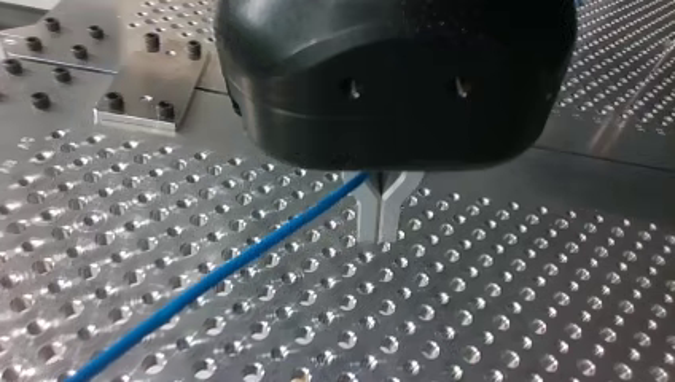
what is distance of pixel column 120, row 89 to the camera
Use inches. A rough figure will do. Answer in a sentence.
The depth is 12 in.
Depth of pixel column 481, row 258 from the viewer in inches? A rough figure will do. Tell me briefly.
Somewhere near 11 in.
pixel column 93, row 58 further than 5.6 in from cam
yes
